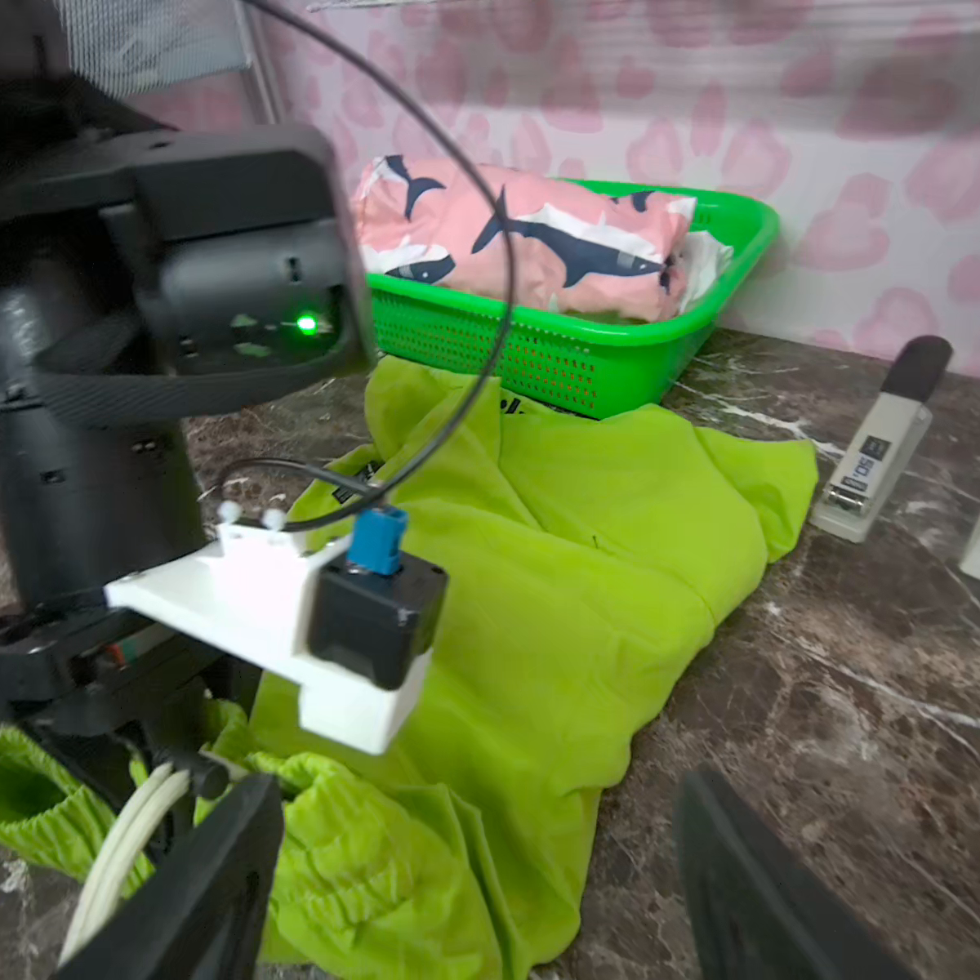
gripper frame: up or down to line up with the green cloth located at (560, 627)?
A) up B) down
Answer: B)
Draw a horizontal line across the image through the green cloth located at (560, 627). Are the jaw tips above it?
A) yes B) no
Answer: B)
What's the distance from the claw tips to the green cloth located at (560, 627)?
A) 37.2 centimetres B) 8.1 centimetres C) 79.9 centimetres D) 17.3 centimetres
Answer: D)
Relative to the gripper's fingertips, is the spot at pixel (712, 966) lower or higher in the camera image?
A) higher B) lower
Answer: B)
